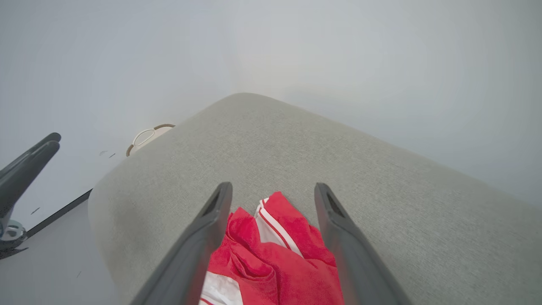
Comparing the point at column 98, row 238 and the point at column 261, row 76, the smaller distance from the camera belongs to the point at column 98, row 238.
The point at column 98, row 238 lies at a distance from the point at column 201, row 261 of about 43.6 cm.
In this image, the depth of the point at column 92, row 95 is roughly 80.7 cm.
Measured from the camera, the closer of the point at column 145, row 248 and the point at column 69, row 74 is the point at column 145, row 248.
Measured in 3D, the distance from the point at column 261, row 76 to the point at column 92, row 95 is 68.9 cm.
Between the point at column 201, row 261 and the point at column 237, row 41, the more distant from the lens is the point at column 237, row 41.
